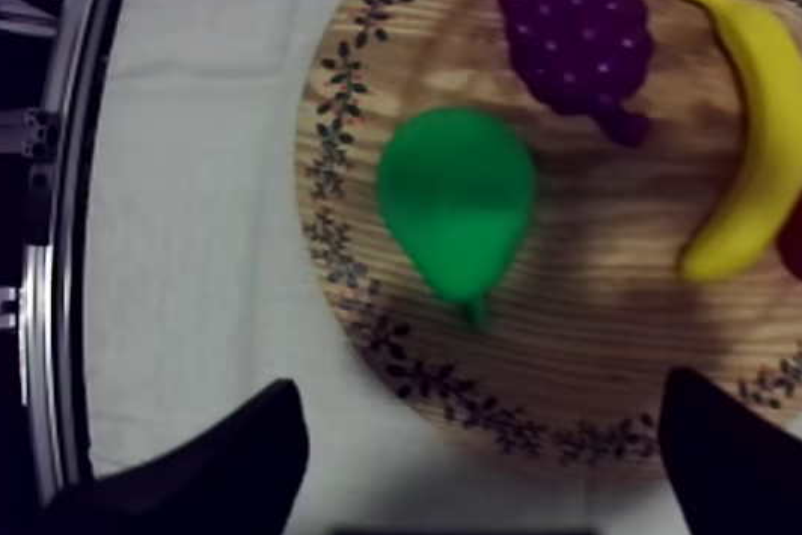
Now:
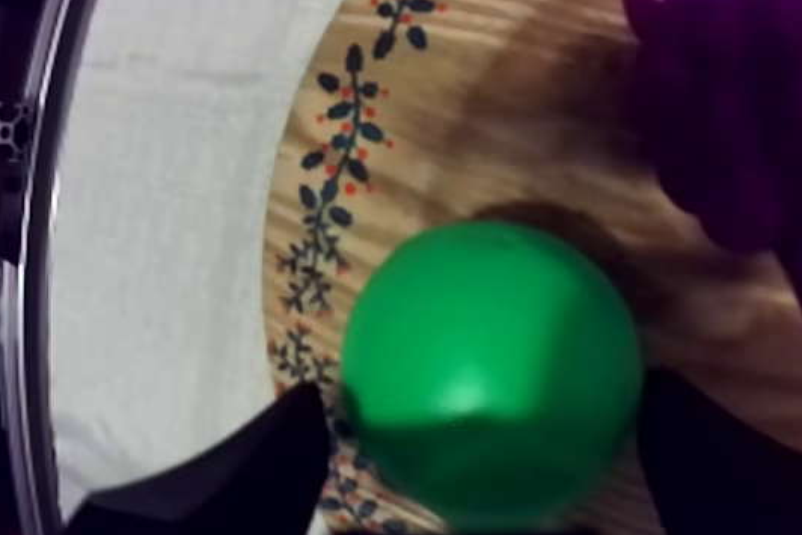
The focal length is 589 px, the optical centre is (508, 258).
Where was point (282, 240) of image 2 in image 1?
[307, 158]
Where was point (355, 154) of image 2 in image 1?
[351, 102]
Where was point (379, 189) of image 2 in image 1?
[368, 119]
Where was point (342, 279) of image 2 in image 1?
[351, 174]
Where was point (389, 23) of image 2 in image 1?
[363, 27]
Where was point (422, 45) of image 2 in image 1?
[384, 38]
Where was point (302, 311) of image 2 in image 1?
[325, 198]
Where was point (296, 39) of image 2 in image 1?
[298, 43]
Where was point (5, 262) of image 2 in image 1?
[30, 246]
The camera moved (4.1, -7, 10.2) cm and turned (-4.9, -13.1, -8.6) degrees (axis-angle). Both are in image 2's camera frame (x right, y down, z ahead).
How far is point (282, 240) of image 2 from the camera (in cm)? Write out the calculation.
Match in image 1: (307, 158)
Lens distortion: too large to triangulate
Depth by eye ≈ 15.7 cm
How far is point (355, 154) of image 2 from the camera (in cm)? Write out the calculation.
Match in image 1: (351, 102)
Lens distortion: too large to triangulate
Depth by eye ≈ 15.2 cm
